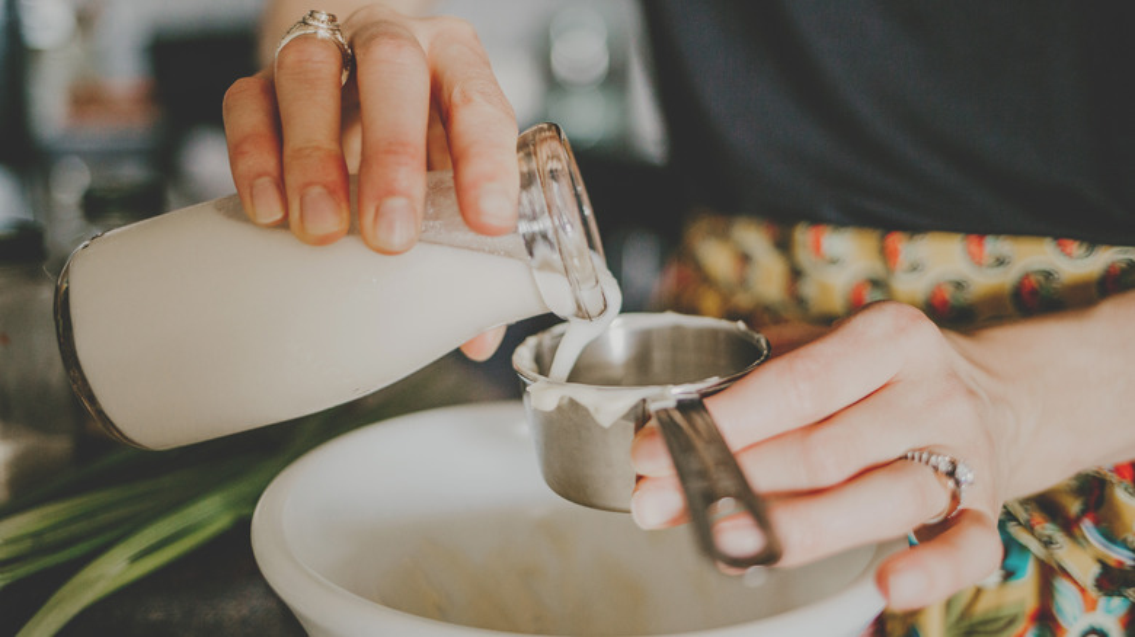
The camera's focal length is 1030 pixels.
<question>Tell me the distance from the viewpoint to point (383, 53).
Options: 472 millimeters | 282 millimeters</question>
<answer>282 millimeters</answer>
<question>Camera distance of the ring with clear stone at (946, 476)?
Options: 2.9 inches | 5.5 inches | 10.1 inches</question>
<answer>10.1 inches</answer>
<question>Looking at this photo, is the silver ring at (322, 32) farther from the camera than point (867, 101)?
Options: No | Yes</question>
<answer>No</answer>
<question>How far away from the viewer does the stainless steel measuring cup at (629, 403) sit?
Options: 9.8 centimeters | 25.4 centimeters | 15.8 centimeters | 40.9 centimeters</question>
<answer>25.4 centimeters</answer>
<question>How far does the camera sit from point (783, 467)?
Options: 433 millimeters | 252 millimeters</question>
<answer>252 millimeters</answer>
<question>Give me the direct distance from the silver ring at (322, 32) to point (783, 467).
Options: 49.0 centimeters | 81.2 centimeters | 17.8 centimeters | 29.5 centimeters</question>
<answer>17.8 centimeters</answer>
